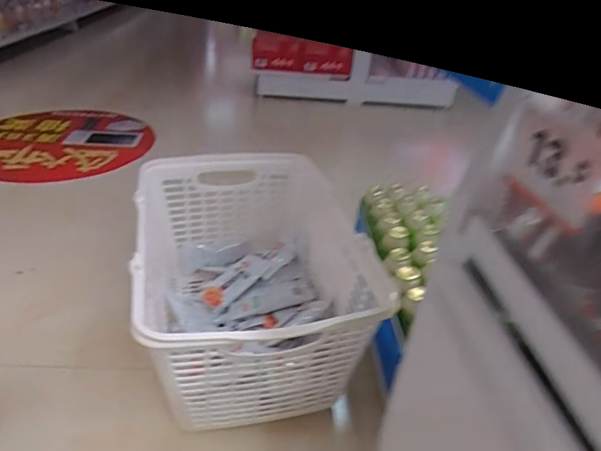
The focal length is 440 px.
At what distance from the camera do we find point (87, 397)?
25.35 inches

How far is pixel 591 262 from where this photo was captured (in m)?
0.270

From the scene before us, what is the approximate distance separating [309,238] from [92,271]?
60.7 cm

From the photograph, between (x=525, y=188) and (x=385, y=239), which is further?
(x=385, y=239)

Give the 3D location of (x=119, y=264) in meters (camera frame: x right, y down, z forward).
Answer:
(-0.444, 0.096, 1.065)

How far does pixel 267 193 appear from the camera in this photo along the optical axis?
845 mm

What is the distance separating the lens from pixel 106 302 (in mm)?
1023

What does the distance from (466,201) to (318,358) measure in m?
0.262

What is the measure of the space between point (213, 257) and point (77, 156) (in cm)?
73.1

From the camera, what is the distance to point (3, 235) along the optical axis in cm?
114.3

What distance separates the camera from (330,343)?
52.1cm

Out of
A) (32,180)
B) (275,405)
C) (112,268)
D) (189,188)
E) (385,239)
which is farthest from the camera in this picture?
(32,180)

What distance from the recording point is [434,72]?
5.446ft

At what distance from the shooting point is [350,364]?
0.569 m

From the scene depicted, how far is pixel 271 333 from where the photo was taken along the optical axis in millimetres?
462

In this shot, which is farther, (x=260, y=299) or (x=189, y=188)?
(x=189, y=188)

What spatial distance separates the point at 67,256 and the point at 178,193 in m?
0.481

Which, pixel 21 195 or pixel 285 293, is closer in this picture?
pixel 285 293

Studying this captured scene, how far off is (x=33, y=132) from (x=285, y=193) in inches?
41.86

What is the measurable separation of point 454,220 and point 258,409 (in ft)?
1.173

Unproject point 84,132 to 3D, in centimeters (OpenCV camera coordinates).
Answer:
(-71.9, -30.8, 144.3)

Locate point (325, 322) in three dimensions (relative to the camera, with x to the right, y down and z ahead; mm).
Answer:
(26, 105, 480)

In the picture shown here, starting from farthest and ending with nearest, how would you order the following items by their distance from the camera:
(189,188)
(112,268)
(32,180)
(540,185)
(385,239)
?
(32,180) → (112,268) → (189,188) → (385,239) → (540,185)
